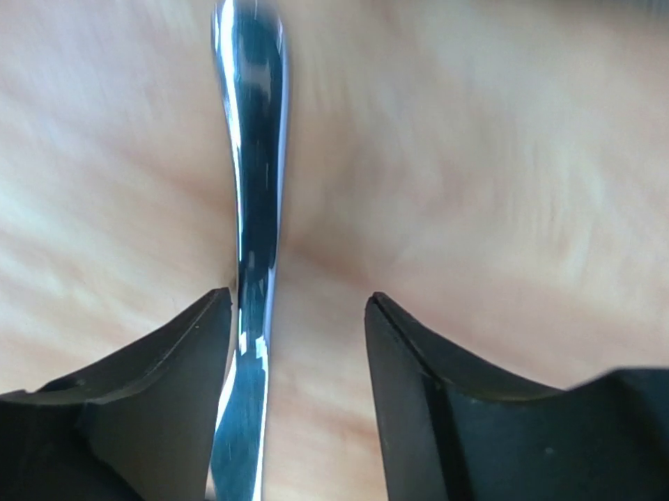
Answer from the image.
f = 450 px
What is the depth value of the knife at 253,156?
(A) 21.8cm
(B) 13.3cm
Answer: (B) 13.3cm
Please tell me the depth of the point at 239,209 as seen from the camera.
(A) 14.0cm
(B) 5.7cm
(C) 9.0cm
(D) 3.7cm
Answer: (A) 14.0cm
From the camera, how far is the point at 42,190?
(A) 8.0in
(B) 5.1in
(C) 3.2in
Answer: (B) 5.1in
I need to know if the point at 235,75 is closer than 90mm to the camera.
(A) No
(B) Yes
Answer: (A) No
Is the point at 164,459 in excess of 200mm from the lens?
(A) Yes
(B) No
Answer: (B) No
